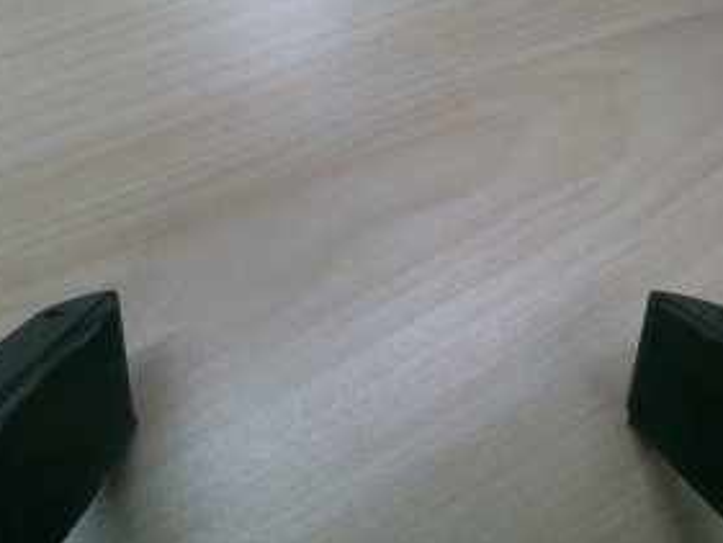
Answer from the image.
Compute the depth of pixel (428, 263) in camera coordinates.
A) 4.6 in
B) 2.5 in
A
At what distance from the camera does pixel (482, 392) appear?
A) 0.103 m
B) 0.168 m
A
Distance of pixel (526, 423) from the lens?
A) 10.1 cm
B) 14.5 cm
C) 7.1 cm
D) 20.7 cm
A
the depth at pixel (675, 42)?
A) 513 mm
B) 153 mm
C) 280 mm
B
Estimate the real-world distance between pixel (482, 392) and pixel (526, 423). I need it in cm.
0.9 cm
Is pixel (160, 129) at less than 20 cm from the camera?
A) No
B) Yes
B
